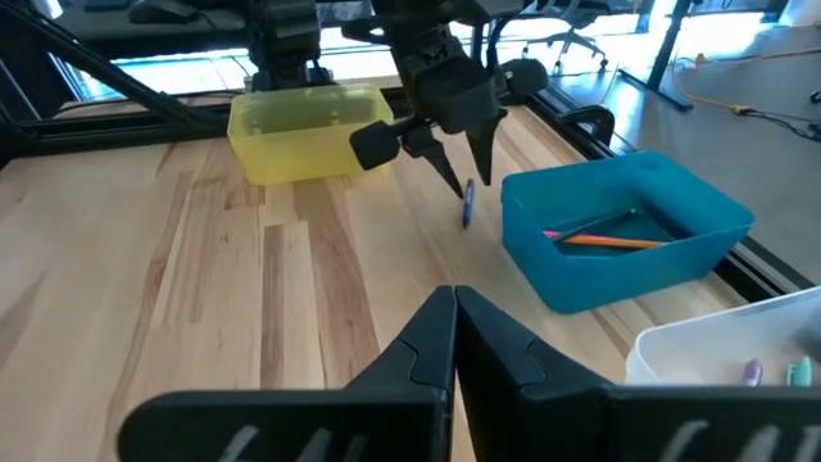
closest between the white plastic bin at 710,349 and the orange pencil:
the white plastic bin
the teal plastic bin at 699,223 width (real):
200 millimeters
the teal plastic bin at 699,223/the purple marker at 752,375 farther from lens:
the teal plastic bin
